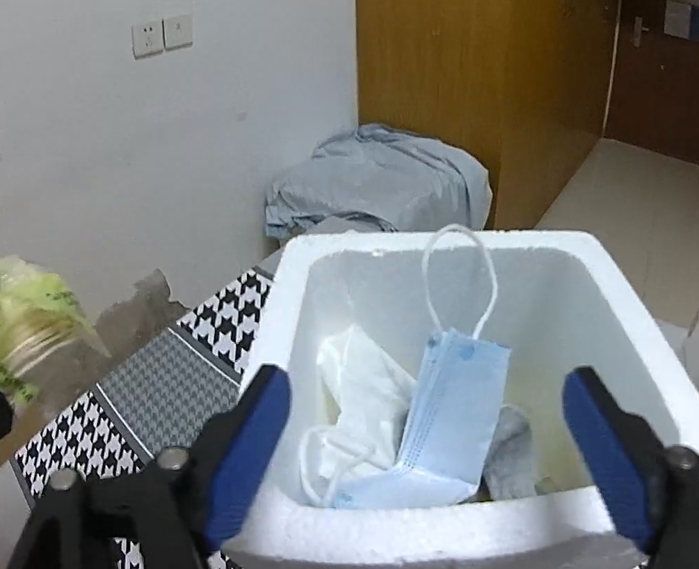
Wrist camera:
Question: Give the depth of the spot at (x=622, y=223) relative to the camera.
Answer: 194.3 centimetres

Question: is the light blue face mask near (x=453, y=431) nearer to camera compared to the white foam box near (x=446, y=528)
Answer: No

Question: Which one's nearer, the white mask near (x=355, y=410) or the houndstooth cloth near (x=147, y=410)?
Answer: The white mask

Question: Depth to the grey cloth near (x=510, y=454), please.
Answer: 22.1 centimetres

Question: Going by depth from the camera, is the spot at (x=505, y=188) the nearer one relative to the spot at (x=405, y=427)?
Answer: No

Question: Estimate depth: the spot at (x=582, y=212).
Answer: 206.3 centimetres

Question: how far between the grey cloth near (x=510, y=454) and the spot at (x=319, y=131)
Answer: 139.2 centimetres

Question: In this picture, how far from the camera is the spot at (x=584, y=204)?
Answer: 212.2 centimetres

